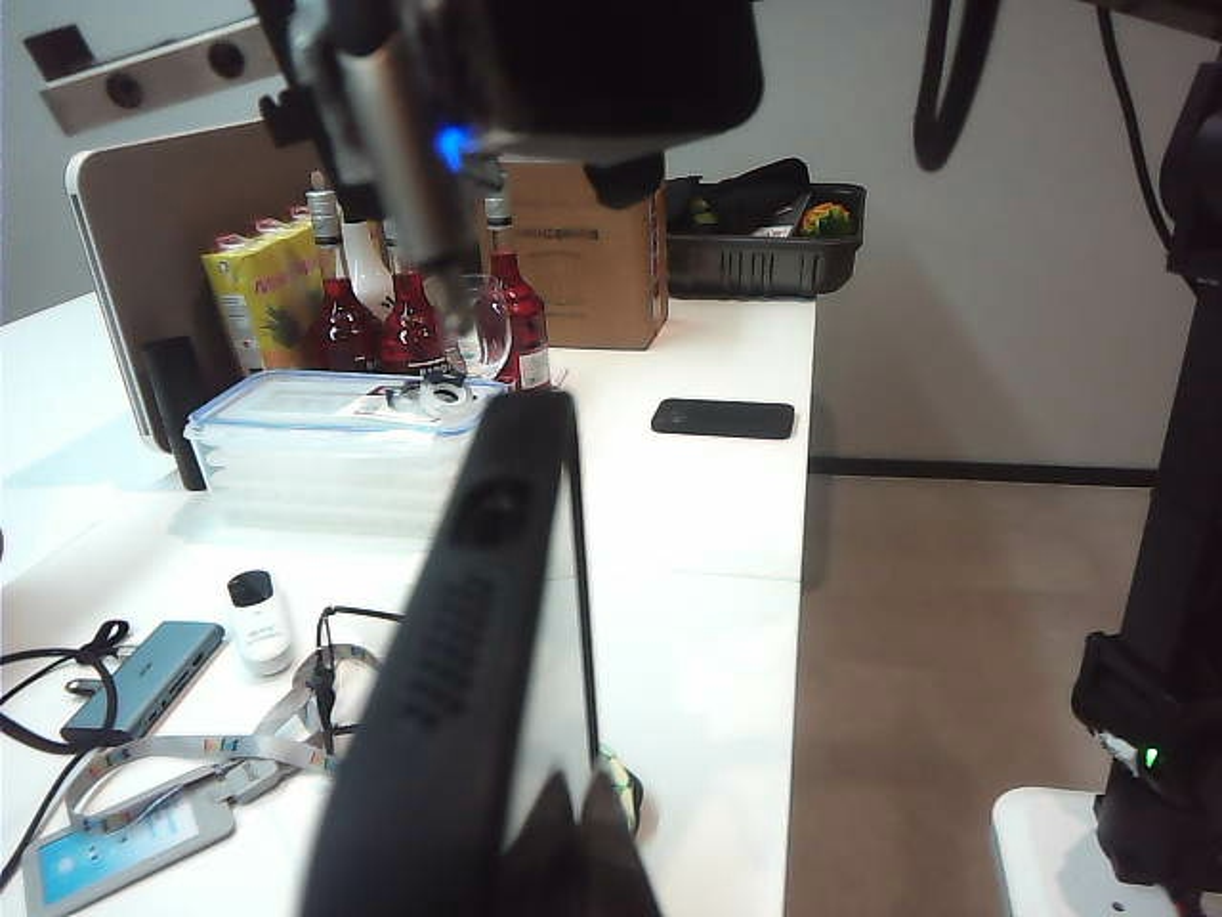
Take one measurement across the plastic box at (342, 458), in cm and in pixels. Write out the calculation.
True span: about 16.2 cm
Opposite edges: (338, 529), (347, 375)
Apparent span = sqrt((347 - 338)^2 + (529 - 375)^2) = 154 px
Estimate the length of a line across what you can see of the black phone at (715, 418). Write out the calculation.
True span: about 16.4 cm
Opposite edges: (654, 415), (793, 422)
Apparent span = sqrt((793 - 654)^2 + (422 - 415)^2) = 139 px
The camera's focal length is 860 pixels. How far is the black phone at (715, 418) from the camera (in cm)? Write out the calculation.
Distance from the camera = focal length * true span / apparent span = 860 * 16.4 / 139 = 101.5 cm
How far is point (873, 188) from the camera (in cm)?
201.1
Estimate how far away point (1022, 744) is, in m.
1.493
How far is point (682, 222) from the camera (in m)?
1.523
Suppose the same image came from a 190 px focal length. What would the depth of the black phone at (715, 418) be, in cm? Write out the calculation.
Distance from the camera = focal length * true span / apparent span = 190 * 16.4 / 139 = 22.4 cm
